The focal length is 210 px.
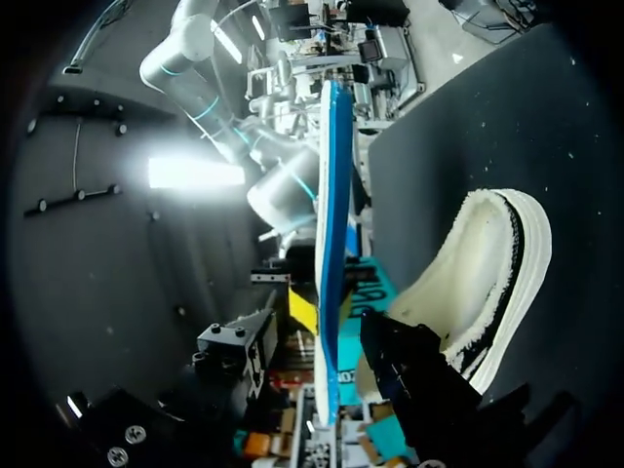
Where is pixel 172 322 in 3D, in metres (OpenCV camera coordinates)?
(-2.114, 1.204, 2.273)

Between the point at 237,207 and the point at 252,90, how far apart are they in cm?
298.7

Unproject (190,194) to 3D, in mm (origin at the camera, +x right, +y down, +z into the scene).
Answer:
(-1983, -702, 2735)

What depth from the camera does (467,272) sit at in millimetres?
156

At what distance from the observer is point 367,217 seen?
1362mm

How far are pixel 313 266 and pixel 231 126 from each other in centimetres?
54.8

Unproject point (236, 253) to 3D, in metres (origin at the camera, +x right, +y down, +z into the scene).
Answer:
(-1.767, 0.296, 4.259)

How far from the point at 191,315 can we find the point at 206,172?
87.87 inches

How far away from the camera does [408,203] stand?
1.187 feet

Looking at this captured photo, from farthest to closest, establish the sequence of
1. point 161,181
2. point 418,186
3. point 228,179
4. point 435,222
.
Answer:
1. point 228,179
2. point 161,181
3. point 418,186
4. point 435,222

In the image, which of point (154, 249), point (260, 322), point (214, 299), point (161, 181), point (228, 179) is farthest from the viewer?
point (214, 299)

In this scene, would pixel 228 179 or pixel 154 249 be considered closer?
pixel 154 249

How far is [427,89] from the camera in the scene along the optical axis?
113.4 cm

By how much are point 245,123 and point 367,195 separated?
36.49 inches

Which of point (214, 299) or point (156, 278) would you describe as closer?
point (156, 278)

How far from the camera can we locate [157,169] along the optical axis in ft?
4.704

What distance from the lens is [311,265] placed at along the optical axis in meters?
0.219

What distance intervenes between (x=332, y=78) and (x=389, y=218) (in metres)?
3.584

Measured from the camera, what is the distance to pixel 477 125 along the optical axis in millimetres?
129

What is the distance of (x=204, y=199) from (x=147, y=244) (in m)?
1.386

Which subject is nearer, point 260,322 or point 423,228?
point 260,322

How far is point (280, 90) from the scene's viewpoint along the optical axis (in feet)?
4.586

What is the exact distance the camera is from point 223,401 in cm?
4.7
